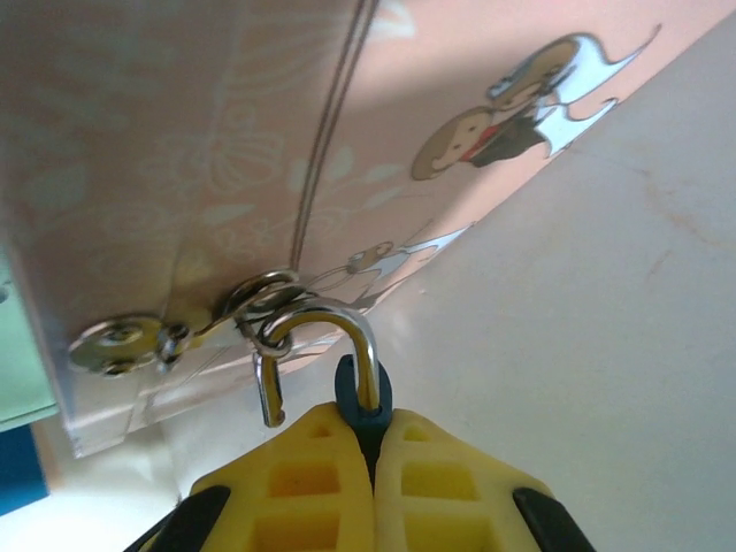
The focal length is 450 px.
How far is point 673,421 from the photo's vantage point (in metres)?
0.08

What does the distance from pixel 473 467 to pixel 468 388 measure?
0.05 meters

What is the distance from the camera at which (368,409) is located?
8.6 cm

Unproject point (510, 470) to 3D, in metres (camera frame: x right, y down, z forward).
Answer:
(0.022, 0.030, 0.069)

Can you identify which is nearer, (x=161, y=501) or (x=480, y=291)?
(x=480, y=291)

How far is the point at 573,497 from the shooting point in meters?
0.10

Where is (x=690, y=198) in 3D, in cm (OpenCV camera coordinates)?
(5.1, -1.2, 7.1)

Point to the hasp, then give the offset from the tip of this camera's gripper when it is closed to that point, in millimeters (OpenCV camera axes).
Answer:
(259,301), offset (-19, -29, -17)

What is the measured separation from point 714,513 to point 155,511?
2.211 feet

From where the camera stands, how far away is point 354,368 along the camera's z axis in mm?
92

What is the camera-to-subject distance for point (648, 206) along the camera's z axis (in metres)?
0.08

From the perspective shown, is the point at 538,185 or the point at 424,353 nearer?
the point at 538,185

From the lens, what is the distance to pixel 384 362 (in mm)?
148

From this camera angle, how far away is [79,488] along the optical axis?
0.55 m

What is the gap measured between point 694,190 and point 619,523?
0.07m

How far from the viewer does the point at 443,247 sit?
0.11m

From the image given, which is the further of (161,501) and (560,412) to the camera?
(161,501)

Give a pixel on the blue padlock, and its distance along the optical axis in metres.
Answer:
[363,397], 0.086 metres
